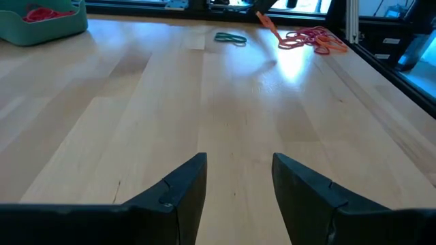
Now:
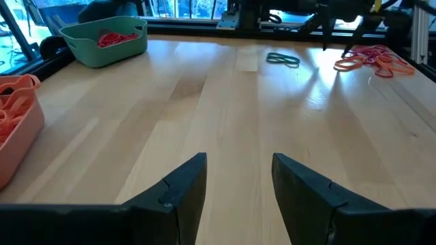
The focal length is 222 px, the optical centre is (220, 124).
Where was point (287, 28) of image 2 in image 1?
[236, 9]
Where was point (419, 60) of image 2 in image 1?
[352, 40]
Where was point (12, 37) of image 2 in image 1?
out of view
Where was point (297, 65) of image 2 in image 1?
[244, 44]
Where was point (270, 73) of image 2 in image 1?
[217, 51]
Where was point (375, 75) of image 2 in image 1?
[314, 53]
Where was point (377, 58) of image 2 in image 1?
[317, 37]
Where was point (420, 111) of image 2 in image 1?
[349, 82]
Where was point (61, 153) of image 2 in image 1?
out of view
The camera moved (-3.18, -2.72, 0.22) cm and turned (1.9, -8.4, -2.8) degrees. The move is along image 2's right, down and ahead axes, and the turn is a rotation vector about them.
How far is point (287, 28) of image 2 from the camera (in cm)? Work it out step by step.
Match in image 1: (236, 9)
Lens distortion: small
Without the rotation = (236, 9) rotated by (-1.9, 8.4, 2.8) degrees = (274, 17)
Shift in x = 274 − 287 = -13 px
Pixels from centre = 274 − 220 = 54 px
Depth = (focal length × move right − pixels from centre × move ahead) ÷ shift = (222 × (-3.18) − 54 × 0.22) ÷ (-13) = (-705.96 − 11.88) ÷ (-13) = -717.84 ÷ (-13) = 55.2 cm
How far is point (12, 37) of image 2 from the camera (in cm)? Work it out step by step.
Match in image 1: out of view, so can't triangulate
Estimated depth ≈ 259.2 cm
